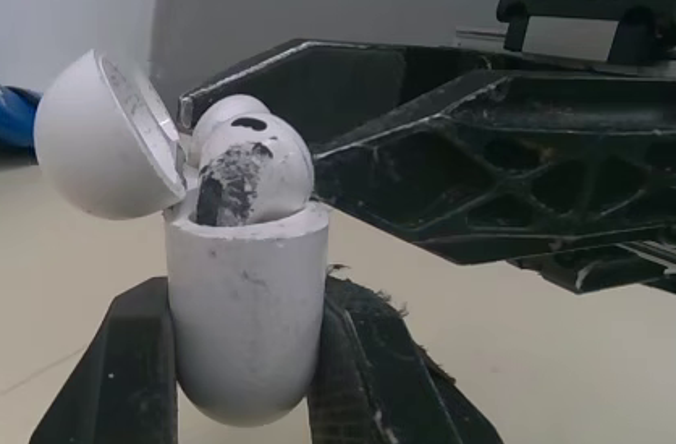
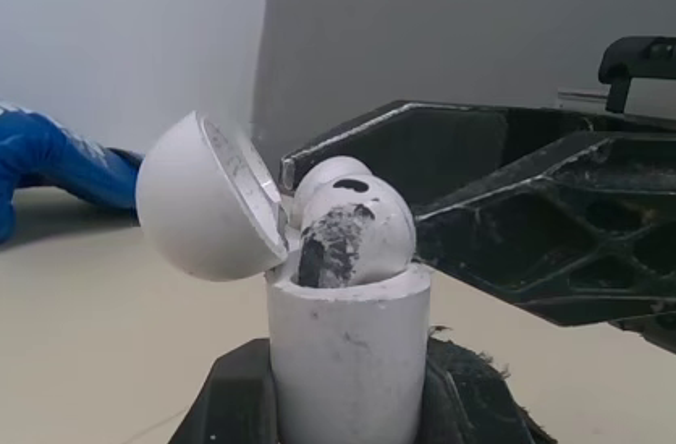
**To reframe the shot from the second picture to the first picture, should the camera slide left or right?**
right

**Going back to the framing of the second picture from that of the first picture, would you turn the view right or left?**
left

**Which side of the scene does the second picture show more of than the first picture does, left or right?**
left

